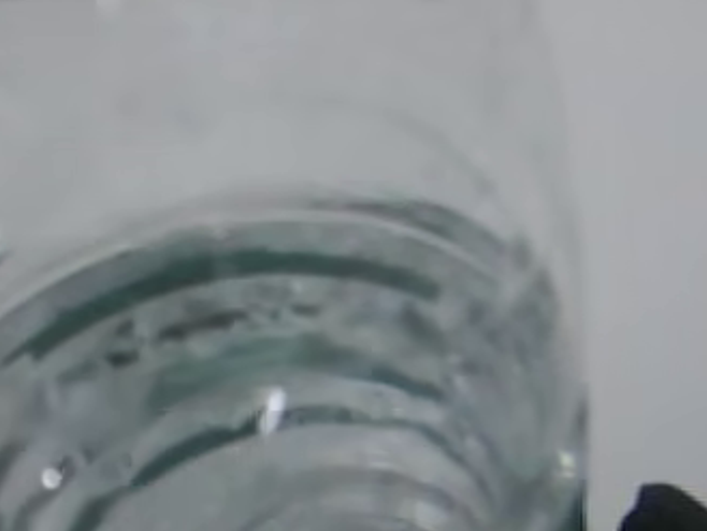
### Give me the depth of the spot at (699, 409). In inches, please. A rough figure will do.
7 in

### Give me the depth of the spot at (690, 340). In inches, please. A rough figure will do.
8 in

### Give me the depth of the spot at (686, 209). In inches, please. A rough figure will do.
9 in

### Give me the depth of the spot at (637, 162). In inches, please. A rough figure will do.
10 in

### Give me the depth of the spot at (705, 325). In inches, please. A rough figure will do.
8 in

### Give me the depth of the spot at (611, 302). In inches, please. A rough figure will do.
8 in

